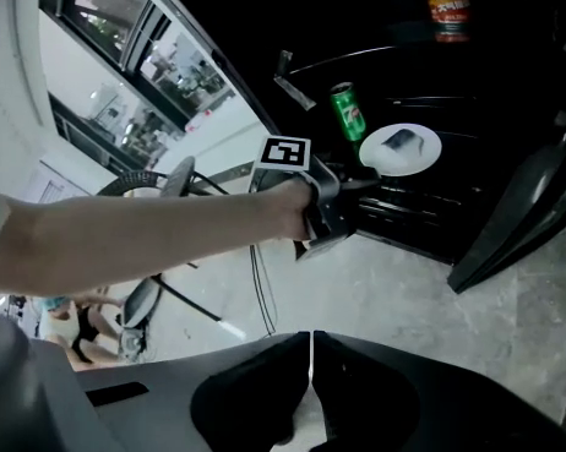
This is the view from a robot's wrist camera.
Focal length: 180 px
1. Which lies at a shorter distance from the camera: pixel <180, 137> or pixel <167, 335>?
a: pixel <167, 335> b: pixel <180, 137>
a
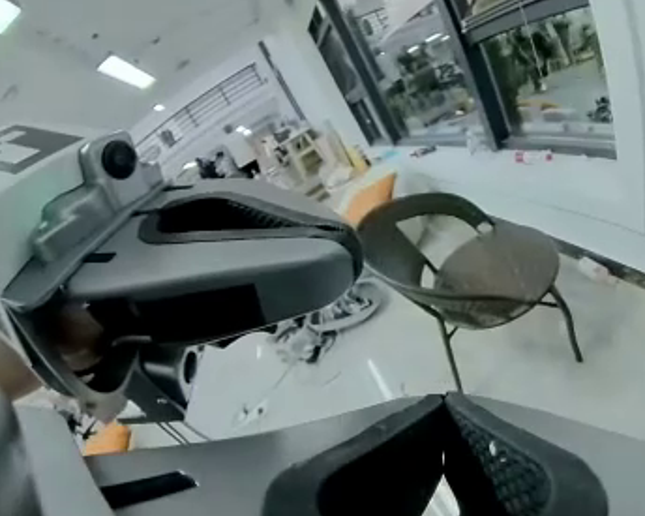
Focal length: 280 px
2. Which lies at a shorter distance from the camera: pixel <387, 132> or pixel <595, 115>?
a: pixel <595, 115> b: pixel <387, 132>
a
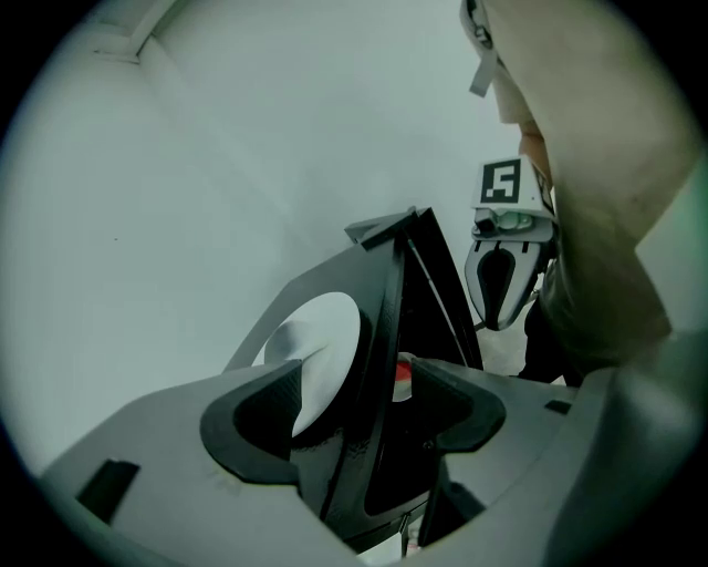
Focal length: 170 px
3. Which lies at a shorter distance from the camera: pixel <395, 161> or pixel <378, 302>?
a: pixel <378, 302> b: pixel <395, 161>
a
